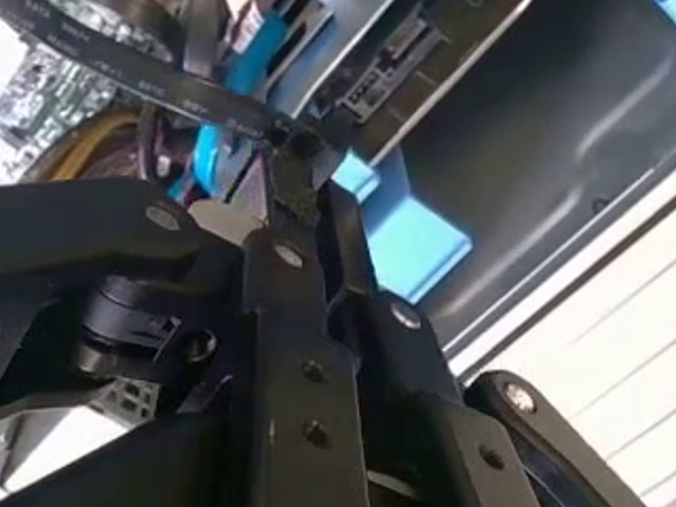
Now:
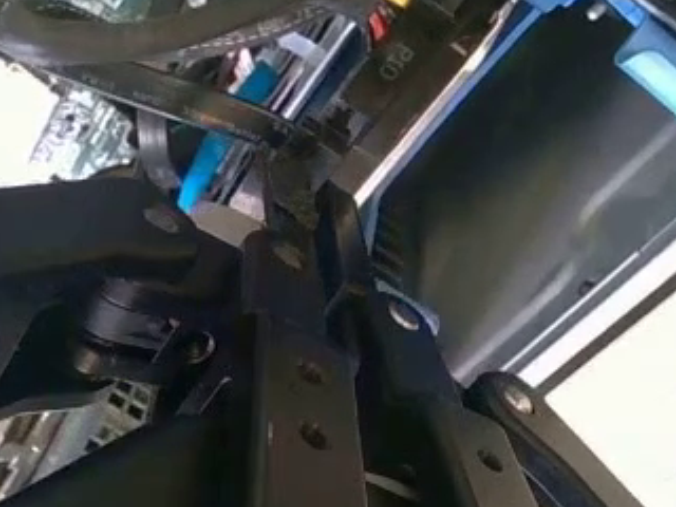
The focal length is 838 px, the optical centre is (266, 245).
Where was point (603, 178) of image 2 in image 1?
[593, 118]
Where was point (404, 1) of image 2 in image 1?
out of view
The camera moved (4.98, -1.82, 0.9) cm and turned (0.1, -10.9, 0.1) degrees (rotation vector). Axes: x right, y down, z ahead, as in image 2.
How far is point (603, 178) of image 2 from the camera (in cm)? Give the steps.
Match in image 1: (593, 118)
Lens distortion: small
Without the rotation = (593, 118) rotated by (-0.1, 10.9, -0.1) degrees = (794, 106)
Parallax in x = 794 - 603 = 191 px
Pixels from centre = 794 - 266 = 528 px
Depth = (focal length * move right - pixels from centre * move ahead) / parallax = (838 * 4.98 - 528 * 0.9) / 191 = (4173.24 - 475.2) / 191 = 3698.04 / 191 = 19.4 cm
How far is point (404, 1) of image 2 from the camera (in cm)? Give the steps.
Match in image 1: out of view, so can't triangulate
Estimated depth ≈ 14.2 cm
